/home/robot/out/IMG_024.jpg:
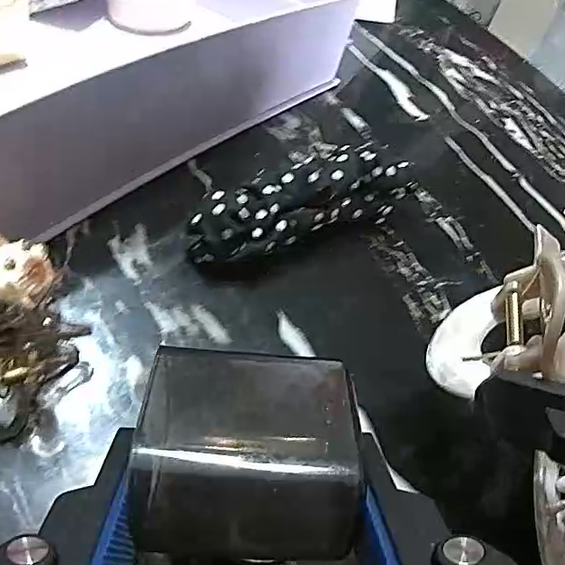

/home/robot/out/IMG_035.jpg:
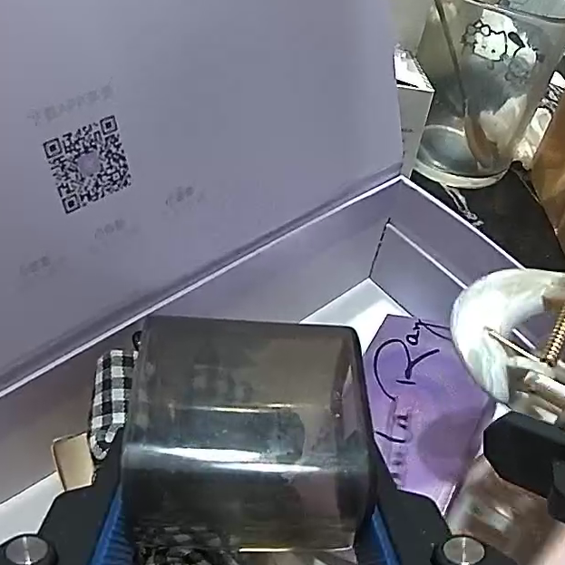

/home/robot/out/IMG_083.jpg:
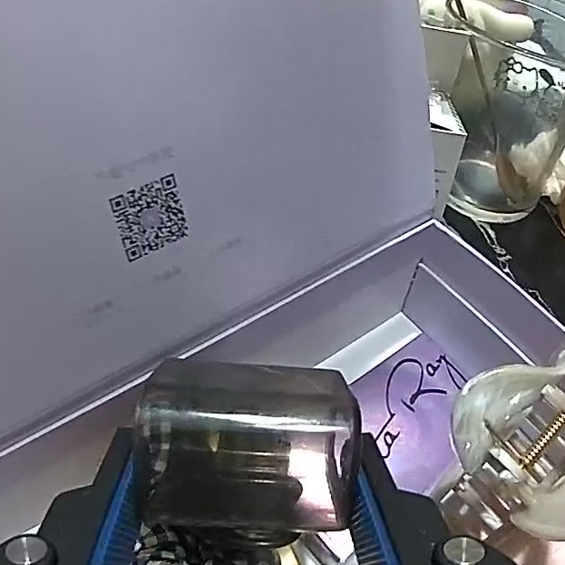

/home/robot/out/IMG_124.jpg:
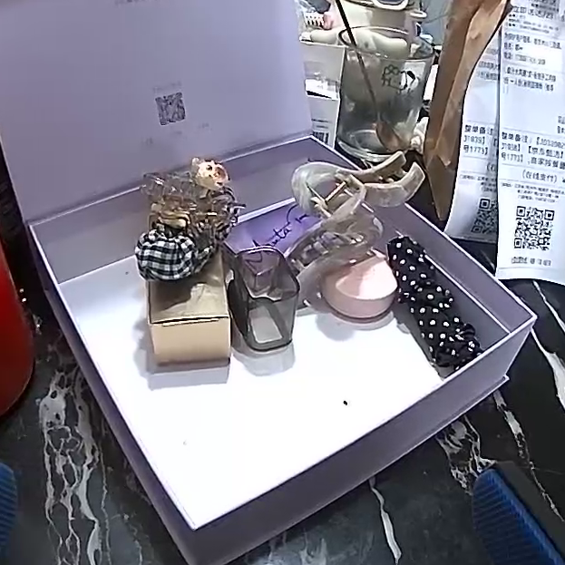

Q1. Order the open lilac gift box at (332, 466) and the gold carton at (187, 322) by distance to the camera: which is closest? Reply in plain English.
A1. It's the open lilac gift box.

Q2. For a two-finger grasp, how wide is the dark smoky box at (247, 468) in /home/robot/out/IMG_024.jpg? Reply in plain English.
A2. Around 4.2cm across.

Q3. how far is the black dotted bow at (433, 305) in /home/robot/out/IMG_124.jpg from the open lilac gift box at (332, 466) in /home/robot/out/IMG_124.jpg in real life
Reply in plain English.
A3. About 13.8cm.

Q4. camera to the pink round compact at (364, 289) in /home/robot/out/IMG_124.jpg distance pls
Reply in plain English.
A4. It's about 33.9cm away.

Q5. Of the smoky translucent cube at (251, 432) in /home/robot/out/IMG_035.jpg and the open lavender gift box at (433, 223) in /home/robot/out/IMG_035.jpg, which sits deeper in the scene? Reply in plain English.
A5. The open lavender gift box is more distant.

